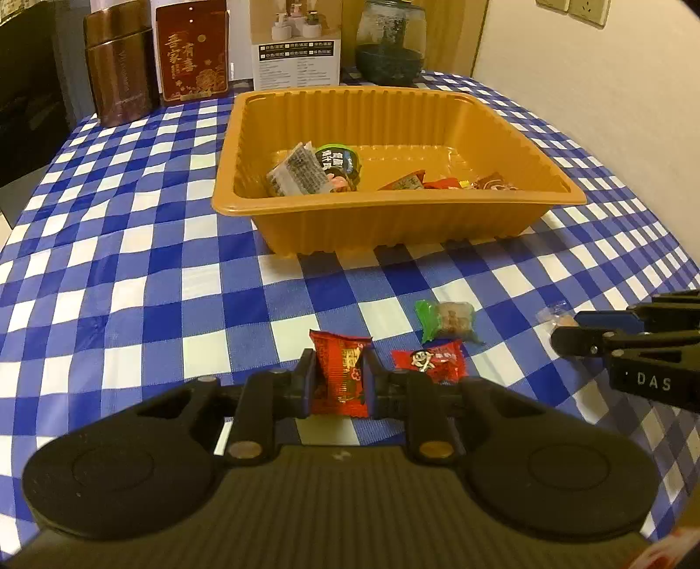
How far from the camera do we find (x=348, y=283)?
21.6cm

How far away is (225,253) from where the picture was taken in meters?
0.22

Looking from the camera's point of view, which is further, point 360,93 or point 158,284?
point 360,93

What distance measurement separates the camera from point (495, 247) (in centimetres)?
25.0

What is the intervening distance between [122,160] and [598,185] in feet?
2.13

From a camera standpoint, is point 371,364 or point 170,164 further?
point 170,164

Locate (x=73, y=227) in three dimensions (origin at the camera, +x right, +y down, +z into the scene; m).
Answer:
(-0.250, -0.046, 0.226)

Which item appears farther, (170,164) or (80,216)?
(170,164)

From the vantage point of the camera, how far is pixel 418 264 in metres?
0.23

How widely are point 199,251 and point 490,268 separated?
0.22 meters

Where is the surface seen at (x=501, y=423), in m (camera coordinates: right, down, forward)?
(0.038, 0.035, 0.065)

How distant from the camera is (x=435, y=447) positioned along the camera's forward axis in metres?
0.06

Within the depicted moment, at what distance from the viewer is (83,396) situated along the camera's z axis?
138 mm

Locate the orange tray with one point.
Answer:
(394,211)

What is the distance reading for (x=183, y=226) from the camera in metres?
0.24

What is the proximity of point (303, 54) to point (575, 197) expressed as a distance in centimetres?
40.7

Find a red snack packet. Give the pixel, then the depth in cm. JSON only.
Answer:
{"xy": [340, 375], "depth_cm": 14.7}

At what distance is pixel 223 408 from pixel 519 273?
0.758ft

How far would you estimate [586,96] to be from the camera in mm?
402

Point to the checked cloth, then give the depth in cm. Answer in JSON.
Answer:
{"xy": [132, 279], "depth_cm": 19.8}
